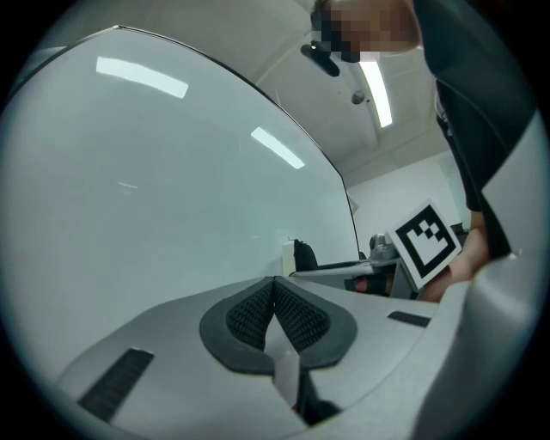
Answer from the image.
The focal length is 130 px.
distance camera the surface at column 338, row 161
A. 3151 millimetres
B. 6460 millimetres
A

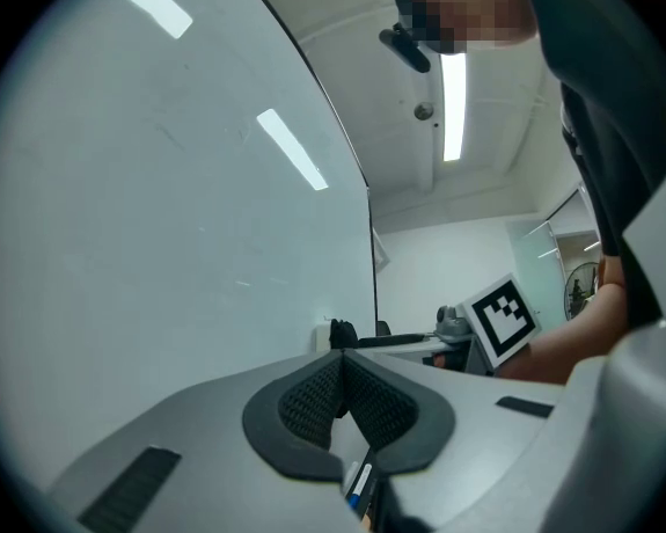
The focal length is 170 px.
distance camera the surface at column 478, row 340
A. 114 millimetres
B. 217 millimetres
A

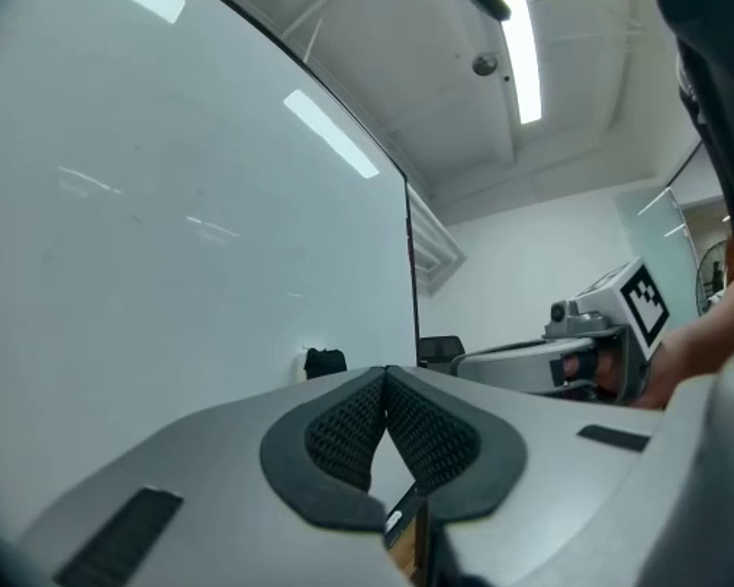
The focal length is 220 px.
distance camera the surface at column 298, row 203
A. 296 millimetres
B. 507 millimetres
A

